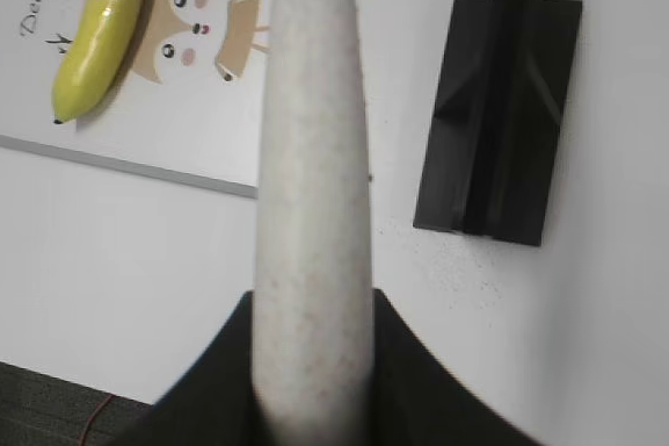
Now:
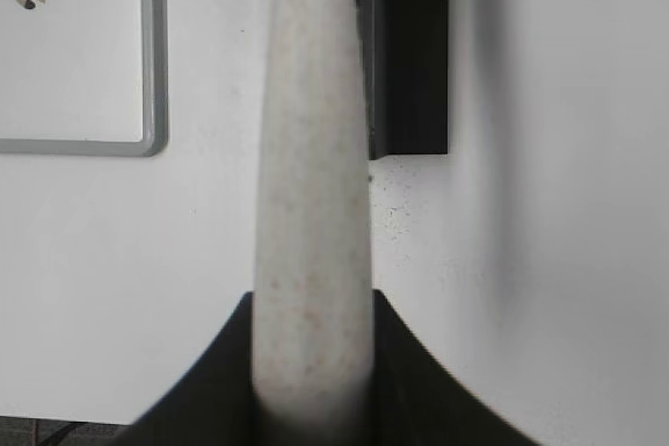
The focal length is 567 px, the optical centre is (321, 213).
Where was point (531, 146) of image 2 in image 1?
[615, 254]
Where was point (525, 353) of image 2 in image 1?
[586, 435]
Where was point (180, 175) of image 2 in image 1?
hidden
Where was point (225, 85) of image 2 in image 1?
hidden
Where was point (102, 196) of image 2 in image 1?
[246, 230]
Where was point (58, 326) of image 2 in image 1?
[186, 330]
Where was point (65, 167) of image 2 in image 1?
[222, 202]
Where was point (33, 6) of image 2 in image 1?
[227, 77]
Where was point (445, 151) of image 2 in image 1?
[539, 244]
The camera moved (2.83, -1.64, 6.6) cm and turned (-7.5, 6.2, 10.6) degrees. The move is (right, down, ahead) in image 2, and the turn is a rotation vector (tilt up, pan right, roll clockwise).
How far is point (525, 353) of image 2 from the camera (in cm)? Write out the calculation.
In image 1: (586, 435)
Lens distortion: small
With the camera's turn undone = (586, 435) rotated by (7.5, -6.2, -10.6) degrees = (533, 303)
Parallax in y = 303 - 353 = -50 px
Pixels from centre = 303 - 213 = 90 px
Depth = (focal length * move down - pixels from centre * move ahead) / parallax = (567 * (-1.64) - 90 * 6.6) / (-50) = (-929.88 - 594) / (-50) = -1523.88 / (-50) = 30.5 cm
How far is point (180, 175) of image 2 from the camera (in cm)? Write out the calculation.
In image 1: hidden, so can't triangulate
Depth by eye ~ 32.3 cm
